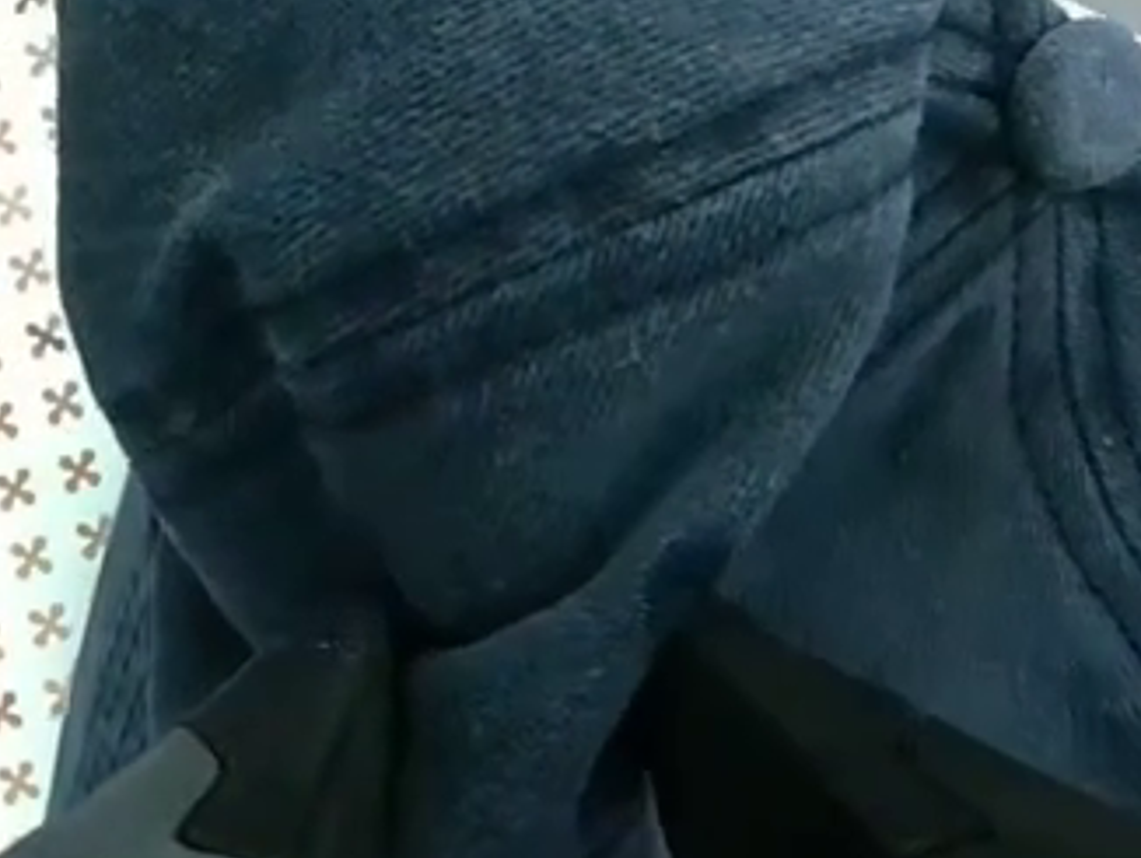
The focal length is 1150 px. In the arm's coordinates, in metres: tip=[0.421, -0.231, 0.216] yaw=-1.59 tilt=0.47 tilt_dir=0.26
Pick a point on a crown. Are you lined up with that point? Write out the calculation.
Crown: at (519, 660)
Where the gripper would land: (537, 645)
Gap right in the picture: about 0.000 m
Gap up in the picture: about 0.000 m
Picture right, in the arm's axes = (cos(yaw), sin(yaw)) = (cos(-1.59), sin(-1.59)) = (-0.019, -1.000)
Picture up, in the arm's axes = (-sin(yaw), cos(yaw)) = (1.000, -0.019)
Move = gap right * picture right + gap up * picture up = 0.000 * (-0.019, -1.000) + 0.000 * (1.000, -0.019) = (0.000, 0.000) m
New position = tip + move = (0.421, -0.231) + (0.000, 0.000) = (0.421, -0.231) m
Distance to move = sqrt(0.000^2 + 0.000^2) = 0.000 m
Lined up (within 0.02 m)? 0.000 < 0.02, so yes
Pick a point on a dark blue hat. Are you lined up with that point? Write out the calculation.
Dark blue hat: at (645, 236)
Where the gripper would land: (537, 645)
Gap right in the picture: about 0.010 m
Gap up in the picture: about 0.035 m
Picture right, in the arm's axes = (cos(yaw), sin(yaw)) = (cos(-1.59), sin(-1.59)) = (-0.019, -1.000)
Picture up, in the arm's axes = (-sin(yaw), cos(yaw)) = (1.000, -0.019)
Move = gap right * picture right + gap up * picture up = 0.010 * (-0.019, -1.000) + 0.035 * (1.000, -0.019) = (0.035, -0.011) m
New position = tip + move = (0.421, -0.231) + (0.035, -0.011) = (0.456, -0.242) m
Distance to move = sqrt(0.035^2 + (-0.011)^2) = 0.037 m
Lined up (within 0.02 m)? 0.037 >= 0.02, so no
